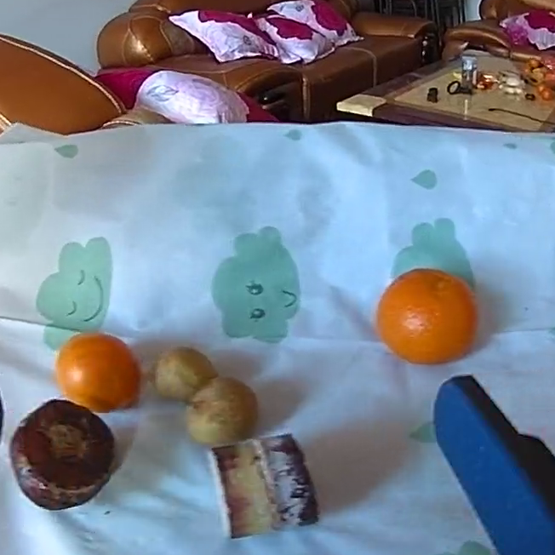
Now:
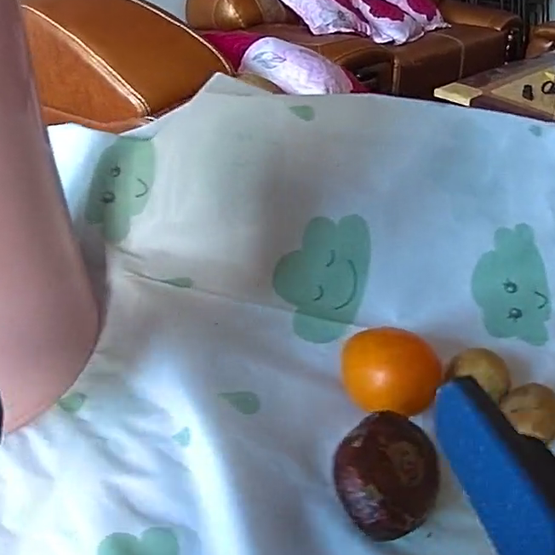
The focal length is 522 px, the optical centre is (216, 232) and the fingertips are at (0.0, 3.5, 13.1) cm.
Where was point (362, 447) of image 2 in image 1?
[24, 428]
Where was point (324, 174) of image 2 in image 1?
[78, 204]
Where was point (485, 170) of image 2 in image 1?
[232, 182]
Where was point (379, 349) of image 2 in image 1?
[74, 351]
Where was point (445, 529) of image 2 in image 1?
[126, 508]
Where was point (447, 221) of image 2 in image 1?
[185, 234]
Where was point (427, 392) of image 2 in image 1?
[120, 388]
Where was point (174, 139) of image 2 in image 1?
out of view
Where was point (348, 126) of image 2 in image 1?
[105, 158]
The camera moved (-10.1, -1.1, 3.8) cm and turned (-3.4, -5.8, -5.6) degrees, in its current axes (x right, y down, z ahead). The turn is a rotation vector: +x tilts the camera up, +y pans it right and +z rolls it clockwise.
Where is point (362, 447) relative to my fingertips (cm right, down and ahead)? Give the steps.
Same point in image 1: (24, 428)
Lens distortion: too large to triangulate
Depth ≈ 14.2 cm
Right of the camera ≈ 4.4 cm
Down from the camera ≈ 6.4 cm
From the fingertips = (right, down, depth) − fingertips = (4.4, 6.4, 14.2) − (0.0, 3.5, 13.1) = (4.4, 2.9, 1.1) cm
Between the fingers? no
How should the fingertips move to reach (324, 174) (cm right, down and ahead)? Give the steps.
Same point in image 1: (78, 204)
Lens distortion: small
With the camera's turn undone = (78, 204) rotated by (3.4, 5.8, 5.6) degrees = (137, 163)
Disparity in x = 137 − 324 = -187 px
Pixels from centre = 137 − 216 = -79 px
Depth = (focal length × move right − pixels from centre × move ahead) / disparity = (522 × (-10.1) − (-79) × 3.8) / (-187) = (-5272.2 − (-300.2)) / (-187) = -4972 / (-187) = 26.6 cm
Right of the camera = (x − centre x) × depth / focal length = (324 − 216) × 26.6 / 522 = 5.5 cm
Down from the camera = (y − centre y) × depth / focal length = (174 − 232) × 26.6 / 522 = -3.0 cm
From the fingertips = (right, down, depth) − fingertips = (5.5, -3.0, 26.6) − (0.0, 3.5, 13.1) = (5.5, -6.5, 13.5) cm
Between the fingers? no
